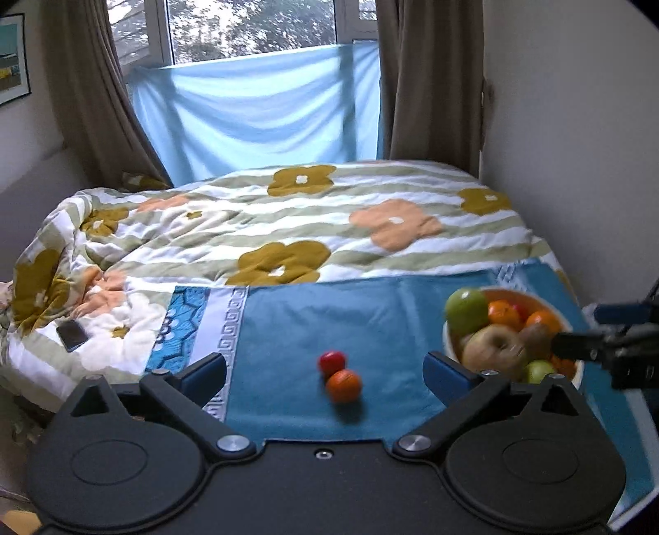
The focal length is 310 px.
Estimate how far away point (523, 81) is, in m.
0.851
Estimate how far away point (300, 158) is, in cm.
157.7
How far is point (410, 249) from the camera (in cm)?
86.1
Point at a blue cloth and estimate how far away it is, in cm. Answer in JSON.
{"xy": [391, 313], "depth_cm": 42.3}
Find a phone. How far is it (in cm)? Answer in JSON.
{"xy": [72, 336], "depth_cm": 65.5}
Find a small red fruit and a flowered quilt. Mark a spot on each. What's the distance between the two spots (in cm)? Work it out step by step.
Small red fruit: at (332, 362), depth ≈ 34.0 cm
Flowered quilt: at (371, 214), depth ≈ 98.8 cm
Gap in the image plane ≈ 35.1 cm
Depth gap = 98.8 − 34.0 = 64.8 cm
Straight-line distance = √(gap in the image plane² + depth gap²) = √(35.1² + 64.8²) = 73.7 cm
